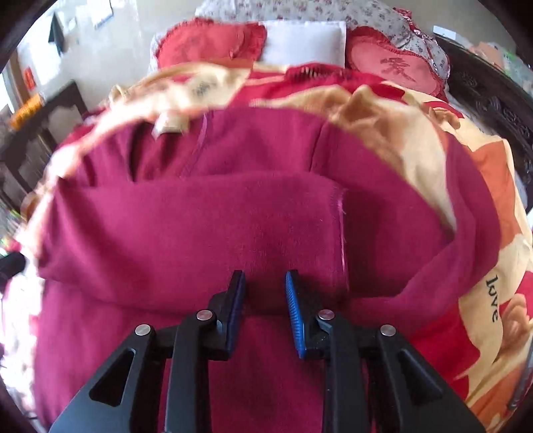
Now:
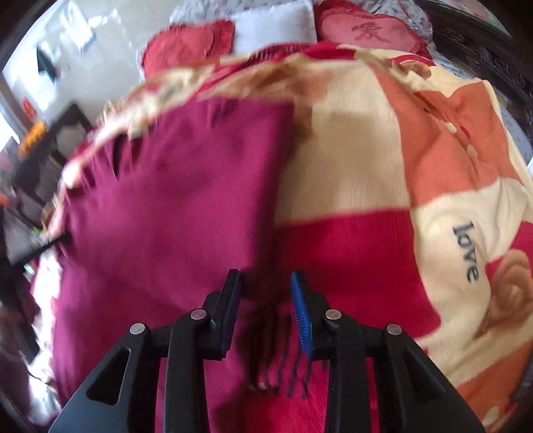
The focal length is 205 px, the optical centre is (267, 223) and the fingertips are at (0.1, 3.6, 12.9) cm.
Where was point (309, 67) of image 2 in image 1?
[378, 103]
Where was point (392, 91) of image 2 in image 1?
[448, 146]
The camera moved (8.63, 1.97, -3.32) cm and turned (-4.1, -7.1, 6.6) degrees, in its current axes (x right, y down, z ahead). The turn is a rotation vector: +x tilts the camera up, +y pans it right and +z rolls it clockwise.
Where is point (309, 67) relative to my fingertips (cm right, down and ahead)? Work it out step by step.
Match in image 1: (378, 103)
Lens distortion: too large to triangulate
Depth ~ 19.9 cm
Right of the camera ~ 5.3 cm
Down from the camera ~ -19.7 cm
From the fingertips = (right, down, depth) - fingertips = (5.3, -19.7, 19.9) - (0.1, 3.6, 12.9) = (5.2, -23.3, 7.0) cm
Would the fingertips close on that exact spot? no
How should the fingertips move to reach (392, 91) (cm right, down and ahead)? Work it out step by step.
Match in image 1: (448, 146)
Lens distortion: too large to triangulate
Depth ~ 16.3 cm
Right of the camera ~ 14.1 cm
Down from the camera ~ -15.0 cm
From the fingertips = (right, down, depth) - fingertips = (14.1, -15.0, 16.3) - (0.1, 3.6, 12.9) = (14.0, -18.6, 3.4) cm
Would the fingertips close on that exact spot? no
